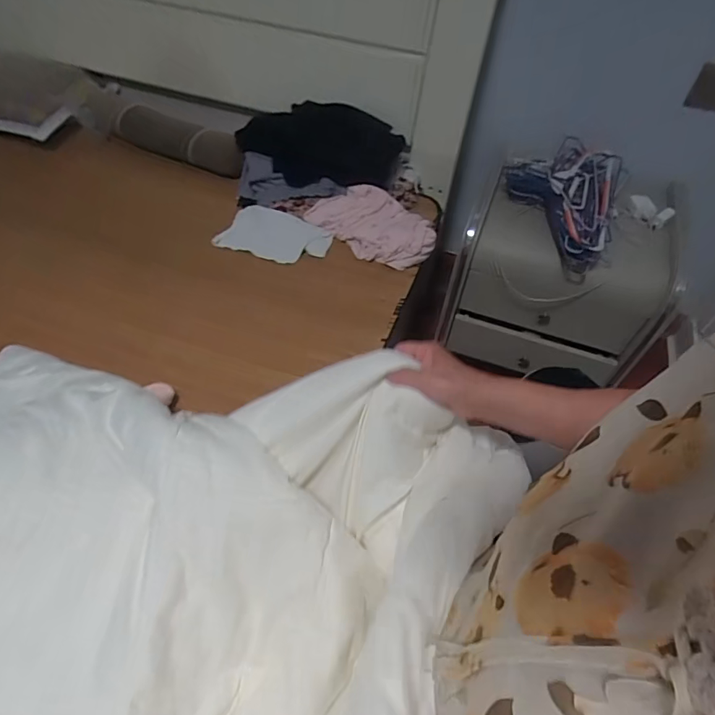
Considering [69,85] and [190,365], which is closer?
[190,365]

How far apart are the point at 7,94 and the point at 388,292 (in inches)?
45.43

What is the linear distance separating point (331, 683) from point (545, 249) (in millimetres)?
1013

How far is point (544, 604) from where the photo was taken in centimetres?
28.4

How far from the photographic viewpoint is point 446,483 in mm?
542

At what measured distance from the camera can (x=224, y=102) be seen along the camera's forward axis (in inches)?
53.61

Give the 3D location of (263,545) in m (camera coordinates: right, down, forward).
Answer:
(-0.108, 0.217, 0.539)

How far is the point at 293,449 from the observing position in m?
0.565

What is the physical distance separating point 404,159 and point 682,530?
111.2cm

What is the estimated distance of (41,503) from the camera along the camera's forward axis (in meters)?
0.525

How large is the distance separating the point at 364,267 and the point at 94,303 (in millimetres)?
547

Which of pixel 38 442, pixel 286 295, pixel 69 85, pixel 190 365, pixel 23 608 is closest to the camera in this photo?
pixel 23 608

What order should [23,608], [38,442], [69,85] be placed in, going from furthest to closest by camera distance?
[69,85], [38,442], [23,608]

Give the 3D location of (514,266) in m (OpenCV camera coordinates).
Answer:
(0.389, -0.226, 1.160)

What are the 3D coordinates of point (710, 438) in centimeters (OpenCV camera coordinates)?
(19.0, 4.3, 25.2)

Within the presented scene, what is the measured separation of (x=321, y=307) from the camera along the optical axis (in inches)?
37.02

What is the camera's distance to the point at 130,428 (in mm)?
577

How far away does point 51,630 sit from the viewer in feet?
1.578

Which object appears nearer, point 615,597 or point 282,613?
point 615,597

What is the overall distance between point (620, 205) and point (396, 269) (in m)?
0.558

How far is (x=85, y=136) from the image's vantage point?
1.248 metres

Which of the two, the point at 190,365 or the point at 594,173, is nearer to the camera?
the point at 190,365

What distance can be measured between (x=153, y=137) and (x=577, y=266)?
1.136 m
